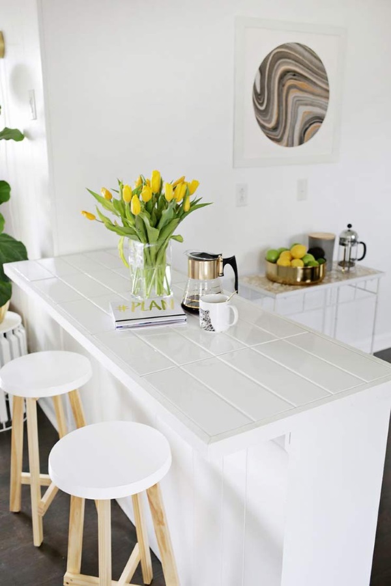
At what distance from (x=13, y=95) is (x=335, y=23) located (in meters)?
1.70

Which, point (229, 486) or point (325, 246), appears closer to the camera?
point (229, 486)

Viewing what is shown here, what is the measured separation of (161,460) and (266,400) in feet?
1.23

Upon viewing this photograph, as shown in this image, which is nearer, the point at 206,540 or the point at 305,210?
the point at 206,540

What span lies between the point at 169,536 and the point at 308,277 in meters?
1.68

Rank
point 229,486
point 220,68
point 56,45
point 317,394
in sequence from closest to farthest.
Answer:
point 317,394, point 229,486, point 56,45, point 220,68

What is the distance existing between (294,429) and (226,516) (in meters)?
0.47

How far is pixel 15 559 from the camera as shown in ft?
6.46

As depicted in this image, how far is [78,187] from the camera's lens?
2424 mm

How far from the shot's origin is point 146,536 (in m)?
1.73

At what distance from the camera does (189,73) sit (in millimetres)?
2555

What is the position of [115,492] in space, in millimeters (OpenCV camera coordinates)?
(-186, 462, 1301)

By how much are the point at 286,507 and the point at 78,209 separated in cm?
164

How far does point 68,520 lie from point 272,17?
244 cm

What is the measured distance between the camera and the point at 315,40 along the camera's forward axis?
114 inches

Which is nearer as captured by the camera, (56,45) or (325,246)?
(56,45)

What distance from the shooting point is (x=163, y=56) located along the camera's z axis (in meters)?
2.47

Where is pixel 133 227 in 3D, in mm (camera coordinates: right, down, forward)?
(-188, -197, 1694)

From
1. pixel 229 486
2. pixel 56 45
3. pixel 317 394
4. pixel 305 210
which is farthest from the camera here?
pixel 305 210

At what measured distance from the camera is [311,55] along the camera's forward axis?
9.57 feet

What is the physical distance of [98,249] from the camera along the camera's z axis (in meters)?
2.55

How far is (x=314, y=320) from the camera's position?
3363 millimetres

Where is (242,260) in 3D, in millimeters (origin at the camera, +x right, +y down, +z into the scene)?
(254, -173, 3018)
